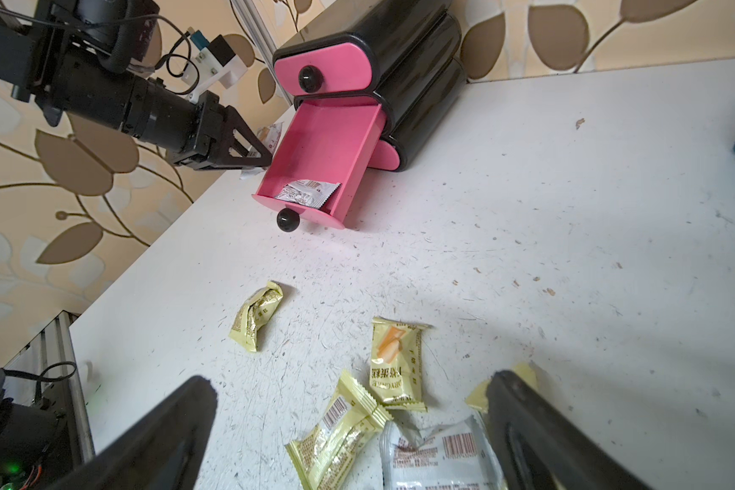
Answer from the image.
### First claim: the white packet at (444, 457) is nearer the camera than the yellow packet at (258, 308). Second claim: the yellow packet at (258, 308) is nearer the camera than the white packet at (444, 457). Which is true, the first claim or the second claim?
The first claim.

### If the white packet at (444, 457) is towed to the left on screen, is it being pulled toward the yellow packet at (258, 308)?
Yes.

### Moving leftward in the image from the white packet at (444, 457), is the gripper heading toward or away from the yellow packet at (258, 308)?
Toward.

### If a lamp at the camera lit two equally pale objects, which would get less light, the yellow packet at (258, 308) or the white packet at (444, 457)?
The yellow packet.

